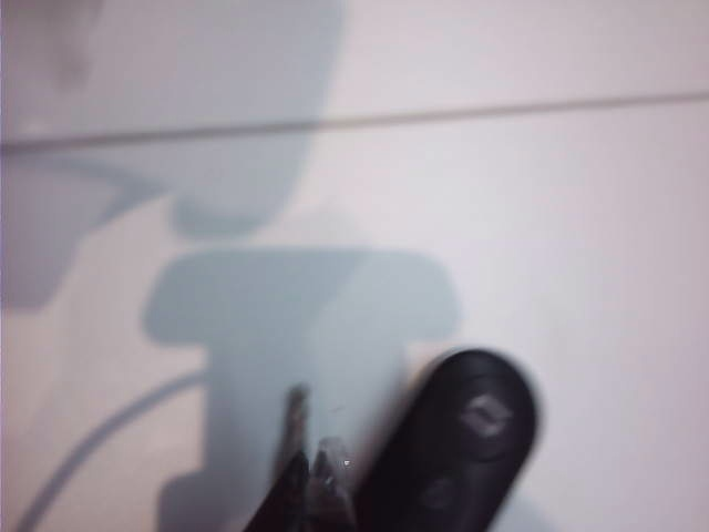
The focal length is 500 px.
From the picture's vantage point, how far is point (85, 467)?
125 millimetres

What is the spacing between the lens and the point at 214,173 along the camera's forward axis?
0.473 feet

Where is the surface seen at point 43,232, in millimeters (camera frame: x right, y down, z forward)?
(-84, -8, 133)

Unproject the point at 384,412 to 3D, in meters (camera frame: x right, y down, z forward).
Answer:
(0.007, 0.041, 0.140)

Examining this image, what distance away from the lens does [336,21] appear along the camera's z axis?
0.526 feet

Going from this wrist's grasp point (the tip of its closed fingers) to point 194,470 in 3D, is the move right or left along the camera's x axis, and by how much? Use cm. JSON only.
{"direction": "left", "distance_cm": 3.4}

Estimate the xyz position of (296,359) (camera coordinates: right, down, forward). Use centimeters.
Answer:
(-1.8, 2.6, 13.9)

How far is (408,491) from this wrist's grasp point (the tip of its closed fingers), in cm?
3.9

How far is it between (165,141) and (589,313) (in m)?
0.137

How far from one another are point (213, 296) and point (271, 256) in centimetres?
1.9

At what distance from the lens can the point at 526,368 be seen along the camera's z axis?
150mm

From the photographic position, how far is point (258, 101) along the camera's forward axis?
151 millimetres

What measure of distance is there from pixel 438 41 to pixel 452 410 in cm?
11.6

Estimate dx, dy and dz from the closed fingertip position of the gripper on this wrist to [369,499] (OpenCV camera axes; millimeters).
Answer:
(11, 22, 32)

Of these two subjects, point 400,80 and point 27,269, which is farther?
point 400,80

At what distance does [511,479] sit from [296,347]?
0.065m

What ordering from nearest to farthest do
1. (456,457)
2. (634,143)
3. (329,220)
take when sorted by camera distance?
(456,457), (329,220), (634,143)

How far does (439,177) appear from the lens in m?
0.156

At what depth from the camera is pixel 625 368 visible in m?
0.155

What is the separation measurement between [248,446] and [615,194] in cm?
13.7

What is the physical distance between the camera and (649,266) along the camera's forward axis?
0.536 ft

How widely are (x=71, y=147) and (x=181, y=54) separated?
4.1 centimetres

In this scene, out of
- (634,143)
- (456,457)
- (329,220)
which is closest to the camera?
(456,457)

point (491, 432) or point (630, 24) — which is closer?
point (491, 432)

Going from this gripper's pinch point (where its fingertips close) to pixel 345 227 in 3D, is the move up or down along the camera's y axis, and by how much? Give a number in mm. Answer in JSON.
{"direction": "up", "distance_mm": 48}

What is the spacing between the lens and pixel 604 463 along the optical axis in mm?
149
